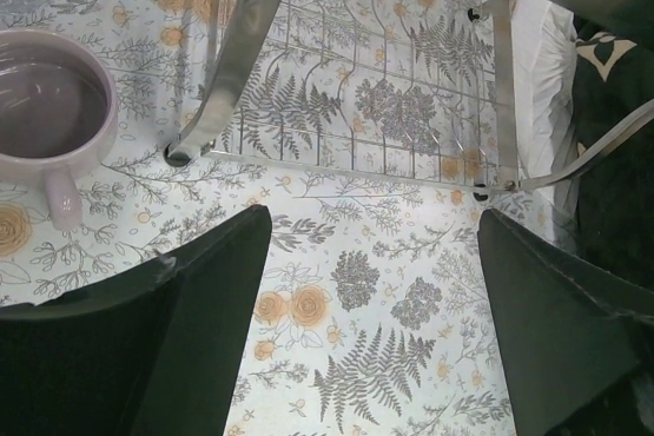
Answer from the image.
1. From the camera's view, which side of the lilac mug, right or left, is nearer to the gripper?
right
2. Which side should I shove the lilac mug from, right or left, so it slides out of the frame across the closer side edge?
right
